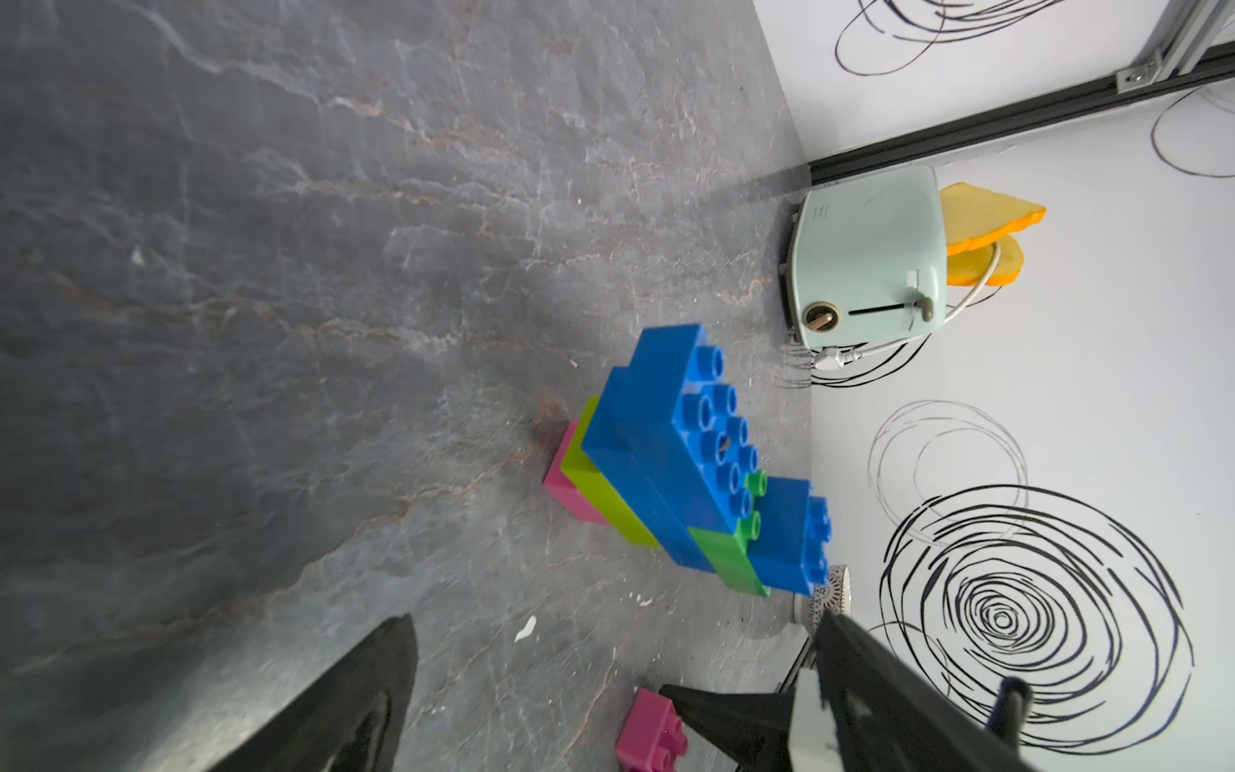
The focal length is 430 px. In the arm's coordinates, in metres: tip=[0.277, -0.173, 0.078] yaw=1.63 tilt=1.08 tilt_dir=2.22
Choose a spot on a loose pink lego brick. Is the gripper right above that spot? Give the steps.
Loose pink lego brick: pixel (651, 731)
Spot straight below the gripper: (421, 571)
Offset right in the picture ≈ 0.121 m
Offset up in the picture ≈ -0.108 m
Picture right, in the arm's axes = (cos(yaw), sin(yaw)) = (cos(1.63), sin(1.63)) = (-0.059, 0.998)
Picture up, in the arm's axes = (-sin(yaw), cos(yaw)) = (-0.998, -0.059)
Move = offset right × picture right + offset up × picture up = 0.121 × (-0.059, 0.998) + (-0.108) × (-0.998, -0.059) = (0.101, 0.127) m
Goal = tip + move = (0.277, -0.173) + (0.101, 0.127) = (0.378, -0.046) m
Distance to move = √(0.101² + 0.127²) = 0.162 m
Lined up (within 0.02 m)? 0.162 ≥ 0.02, so no
